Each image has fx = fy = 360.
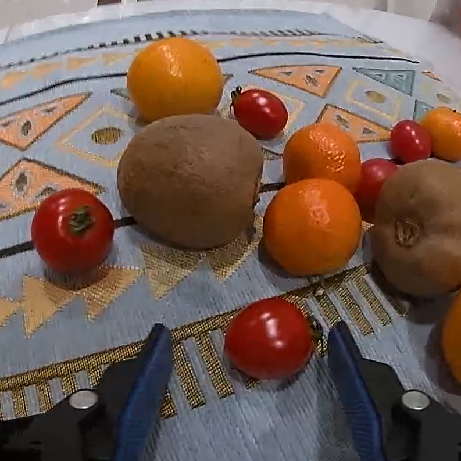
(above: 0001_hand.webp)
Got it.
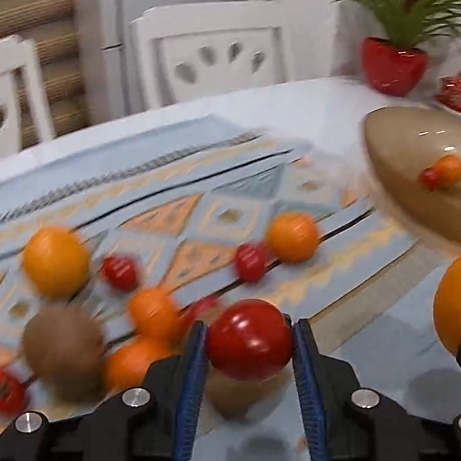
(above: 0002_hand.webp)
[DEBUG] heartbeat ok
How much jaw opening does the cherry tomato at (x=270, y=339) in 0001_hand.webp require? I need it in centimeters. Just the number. 3.0
